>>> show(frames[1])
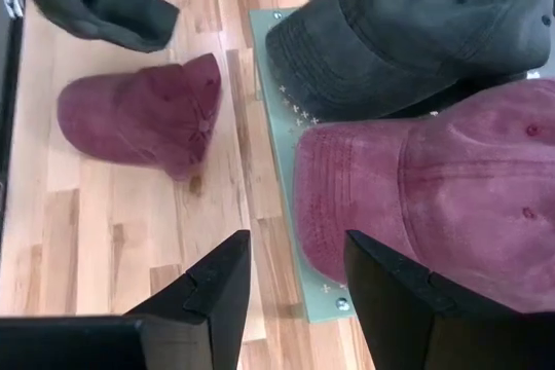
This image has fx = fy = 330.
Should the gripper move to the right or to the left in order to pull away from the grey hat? Left
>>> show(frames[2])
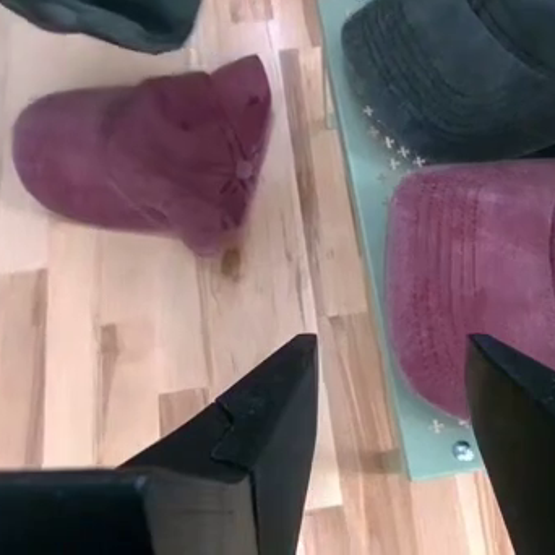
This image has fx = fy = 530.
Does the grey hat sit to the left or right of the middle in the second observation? Right
